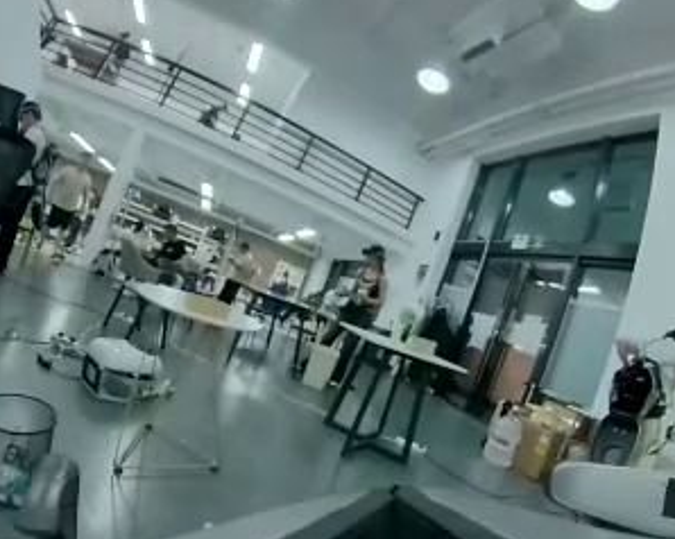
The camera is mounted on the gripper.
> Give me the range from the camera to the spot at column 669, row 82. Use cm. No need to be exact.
~293cm
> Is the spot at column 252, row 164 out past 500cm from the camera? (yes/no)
yes
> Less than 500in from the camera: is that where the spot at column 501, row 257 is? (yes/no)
yes
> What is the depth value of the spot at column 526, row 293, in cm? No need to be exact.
~439cm
